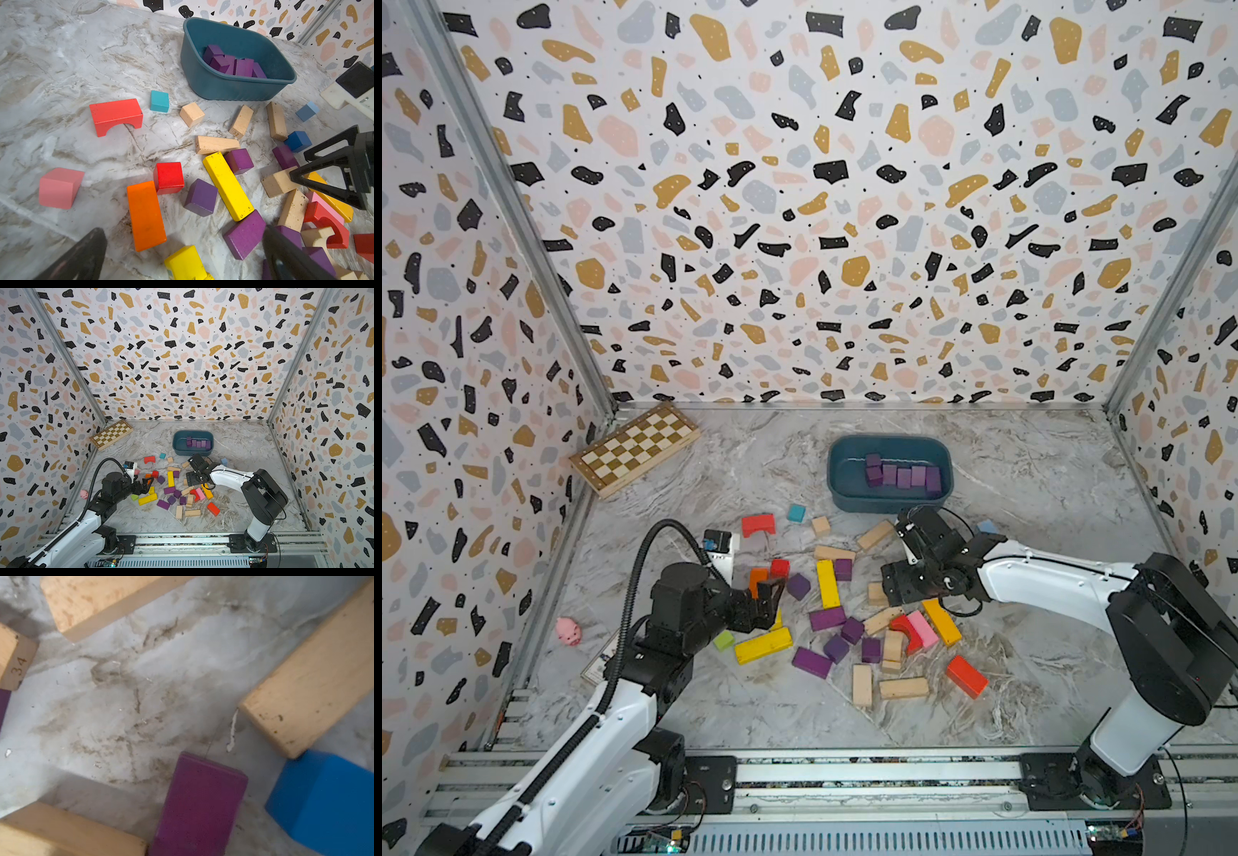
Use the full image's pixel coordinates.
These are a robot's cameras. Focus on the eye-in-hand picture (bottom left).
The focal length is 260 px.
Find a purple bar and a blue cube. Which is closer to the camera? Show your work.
Purple bar: at (194, 832), depth ≈ 10.5 cm
Blue cube: at (342, 812), depth ≈ 8.3 cm
Compare the depths: 8.3 < 10.5
Answer: blue cube
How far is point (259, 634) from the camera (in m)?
0.11
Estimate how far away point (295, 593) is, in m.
0.11
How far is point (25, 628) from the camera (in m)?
0.13
